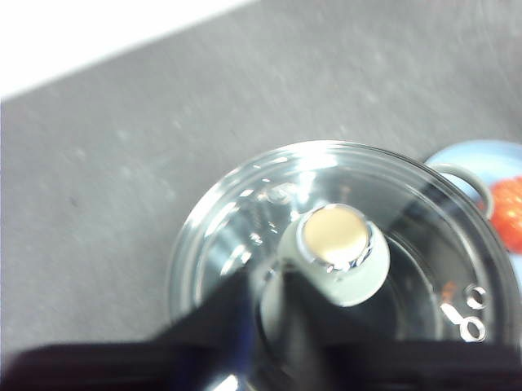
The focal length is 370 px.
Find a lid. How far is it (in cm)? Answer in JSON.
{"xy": [444, 285], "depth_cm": 30.4}
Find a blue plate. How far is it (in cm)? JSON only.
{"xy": [495, 160], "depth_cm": 46.3}
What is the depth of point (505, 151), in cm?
46.0
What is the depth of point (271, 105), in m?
0.557
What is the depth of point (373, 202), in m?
0.329
